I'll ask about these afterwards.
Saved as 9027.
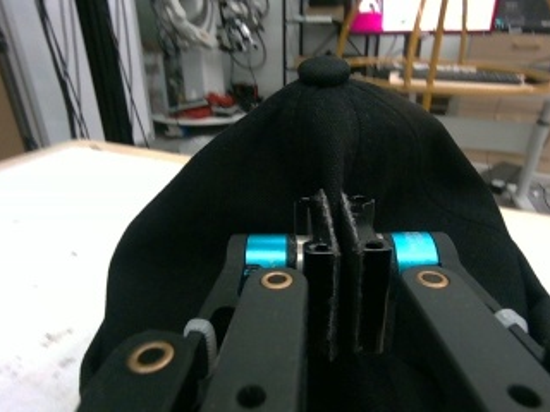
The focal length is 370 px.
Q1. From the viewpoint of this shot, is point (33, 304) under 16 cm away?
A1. Nope

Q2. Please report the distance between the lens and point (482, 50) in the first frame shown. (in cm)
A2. ~211.3 cm

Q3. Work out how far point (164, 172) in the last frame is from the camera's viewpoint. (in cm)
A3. ~57.8 cm

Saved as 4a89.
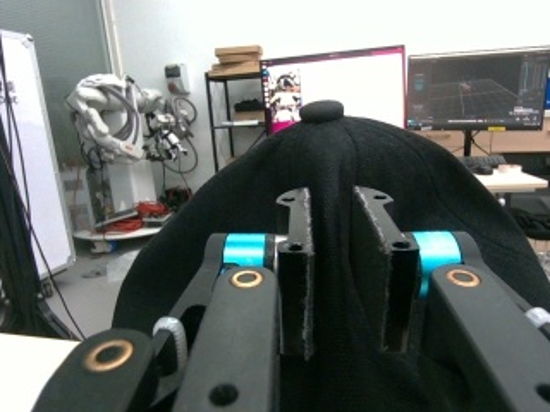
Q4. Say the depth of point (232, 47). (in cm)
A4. ~278.1 cm

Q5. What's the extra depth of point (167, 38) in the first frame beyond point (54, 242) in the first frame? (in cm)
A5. ~243.2 cm

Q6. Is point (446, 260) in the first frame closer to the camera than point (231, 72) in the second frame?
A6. Yep

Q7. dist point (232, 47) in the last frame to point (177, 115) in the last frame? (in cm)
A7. ~72.9 cm

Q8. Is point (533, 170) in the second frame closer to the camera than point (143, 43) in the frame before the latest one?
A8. Yep

